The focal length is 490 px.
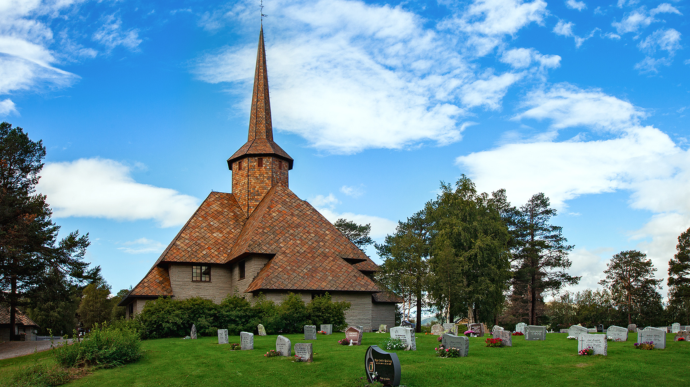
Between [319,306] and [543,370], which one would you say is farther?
[319,306]

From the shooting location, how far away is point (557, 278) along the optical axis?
49124mm

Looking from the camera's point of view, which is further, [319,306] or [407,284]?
[407,284]

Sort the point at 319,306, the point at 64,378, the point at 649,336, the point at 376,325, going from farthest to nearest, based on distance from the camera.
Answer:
the point at 376,325, the point at 319,306, the point at 649,336, the point at 64,378

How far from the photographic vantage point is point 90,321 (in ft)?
217

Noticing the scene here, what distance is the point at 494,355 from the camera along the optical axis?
15940 mm

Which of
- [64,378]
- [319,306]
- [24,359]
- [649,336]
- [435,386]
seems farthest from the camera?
[319,306]

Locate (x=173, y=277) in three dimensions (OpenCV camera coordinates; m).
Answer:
(-11.45, 5.66, 32.77)

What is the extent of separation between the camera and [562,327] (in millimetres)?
48927

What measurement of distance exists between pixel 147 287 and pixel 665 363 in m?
28.6

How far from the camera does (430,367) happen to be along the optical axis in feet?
45.7

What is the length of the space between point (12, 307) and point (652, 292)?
195 feet

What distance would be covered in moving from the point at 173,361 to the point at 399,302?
2148 centimetres

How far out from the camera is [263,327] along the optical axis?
2437 cm

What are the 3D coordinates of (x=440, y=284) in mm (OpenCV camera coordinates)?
(6614, 6306, 33335)

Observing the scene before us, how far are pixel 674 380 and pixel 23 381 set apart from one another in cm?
1760

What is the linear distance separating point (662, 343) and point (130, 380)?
17.8 meters

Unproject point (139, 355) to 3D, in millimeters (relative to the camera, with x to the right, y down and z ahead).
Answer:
(-7289, 5780, 17408)

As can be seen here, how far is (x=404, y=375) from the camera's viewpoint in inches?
514

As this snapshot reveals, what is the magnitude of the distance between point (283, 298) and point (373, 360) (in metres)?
16.6

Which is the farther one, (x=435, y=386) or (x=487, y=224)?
(x=487, y=224)

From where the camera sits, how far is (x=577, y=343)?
62.2 feet

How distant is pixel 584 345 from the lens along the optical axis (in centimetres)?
1574
